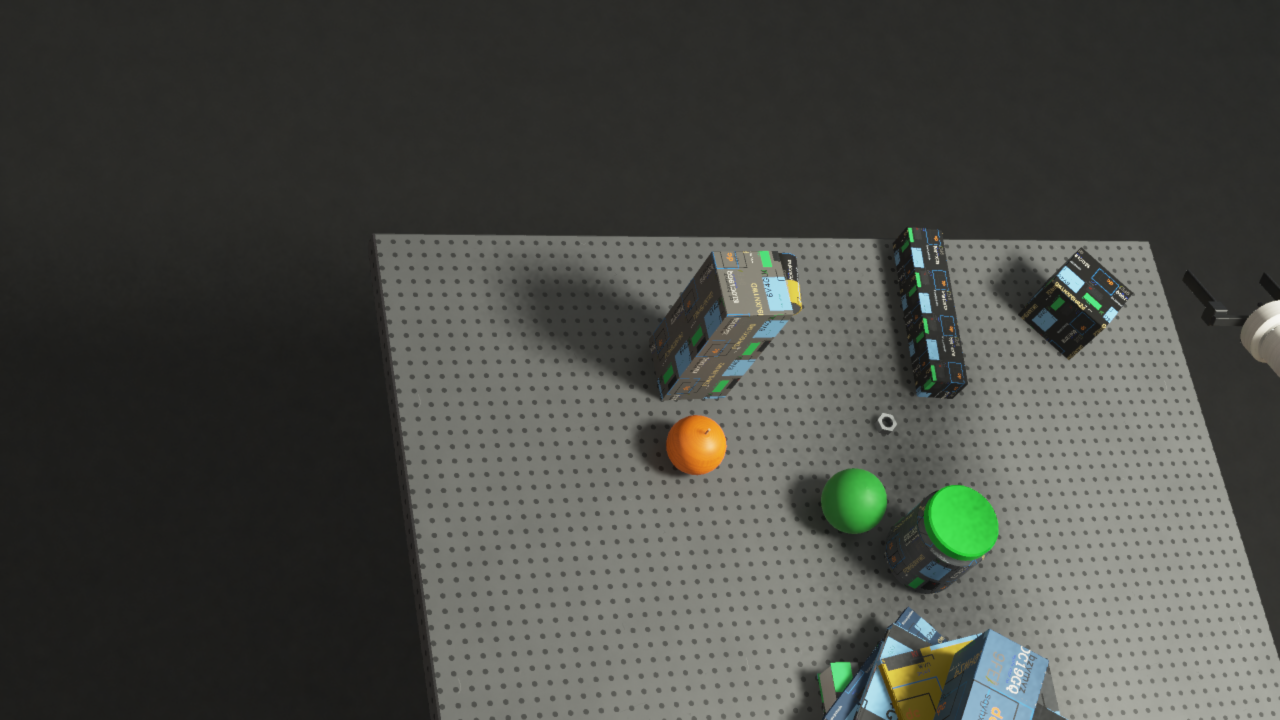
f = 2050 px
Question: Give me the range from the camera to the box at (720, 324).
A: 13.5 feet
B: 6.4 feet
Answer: B

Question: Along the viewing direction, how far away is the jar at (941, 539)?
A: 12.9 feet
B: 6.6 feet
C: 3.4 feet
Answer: B

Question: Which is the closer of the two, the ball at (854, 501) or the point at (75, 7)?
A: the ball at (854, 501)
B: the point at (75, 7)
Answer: A

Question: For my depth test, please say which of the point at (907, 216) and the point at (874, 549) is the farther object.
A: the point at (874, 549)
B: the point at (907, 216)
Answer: B

